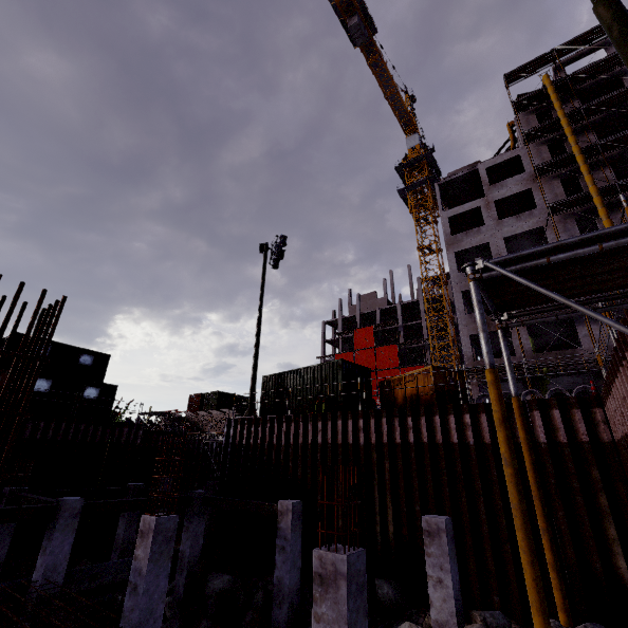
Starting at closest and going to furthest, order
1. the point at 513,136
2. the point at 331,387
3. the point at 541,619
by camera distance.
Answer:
the point at 541,619
the point at 331,387
the point at 513,136

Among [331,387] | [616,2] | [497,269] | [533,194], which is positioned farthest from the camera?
[533,194]

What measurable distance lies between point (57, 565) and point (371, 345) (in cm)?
5088

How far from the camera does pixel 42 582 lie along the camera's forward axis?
977 cm

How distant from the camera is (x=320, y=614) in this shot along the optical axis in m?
5.10

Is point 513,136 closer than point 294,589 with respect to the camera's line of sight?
No

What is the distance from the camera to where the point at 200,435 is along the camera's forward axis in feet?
100

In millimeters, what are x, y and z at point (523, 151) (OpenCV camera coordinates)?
(18917, -14650, 30255)

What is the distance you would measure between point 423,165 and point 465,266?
53643mm

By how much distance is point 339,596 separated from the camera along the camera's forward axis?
5.03 metres

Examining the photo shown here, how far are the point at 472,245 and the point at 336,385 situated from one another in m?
21.3

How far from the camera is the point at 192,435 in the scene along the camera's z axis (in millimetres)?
29876

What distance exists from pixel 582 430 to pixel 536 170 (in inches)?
992

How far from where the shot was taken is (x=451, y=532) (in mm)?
9139

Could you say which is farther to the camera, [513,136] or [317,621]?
[513,136]

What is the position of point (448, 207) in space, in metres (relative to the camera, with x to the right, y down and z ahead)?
(14.95, -11.81, 37.28)

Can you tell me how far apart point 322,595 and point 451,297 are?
5895 centimetres

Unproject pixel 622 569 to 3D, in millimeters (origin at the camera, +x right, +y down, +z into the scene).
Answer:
(7535, 6222, 8542)

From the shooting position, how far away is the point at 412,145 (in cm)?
5320

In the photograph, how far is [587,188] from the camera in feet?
86.2

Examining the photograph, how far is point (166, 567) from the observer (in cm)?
782

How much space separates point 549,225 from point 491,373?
30672 millimetres
